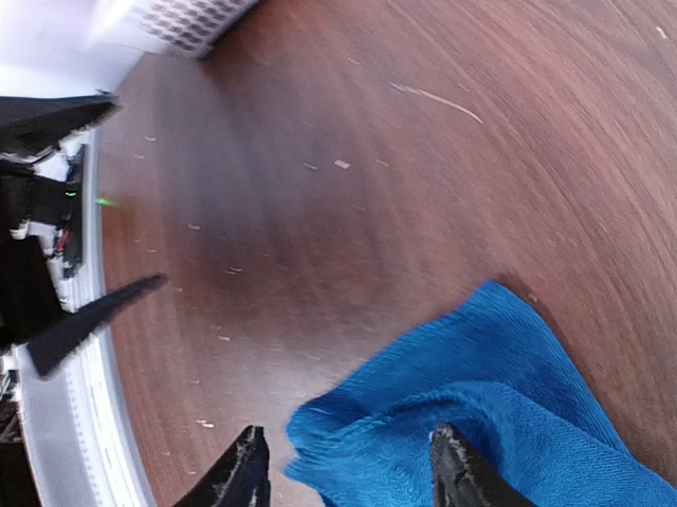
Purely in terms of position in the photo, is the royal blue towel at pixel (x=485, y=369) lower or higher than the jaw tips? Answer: In the photo, the royal blue towel at pixel (x=485, y=369) appears higher than the jaw tips.
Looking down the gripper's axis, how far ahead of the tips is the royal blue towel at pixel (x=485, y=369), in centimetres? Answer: 4.3 cm along the approach axis.
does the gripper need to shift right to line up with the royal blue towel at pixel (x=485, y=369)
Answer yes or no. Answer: Yes.
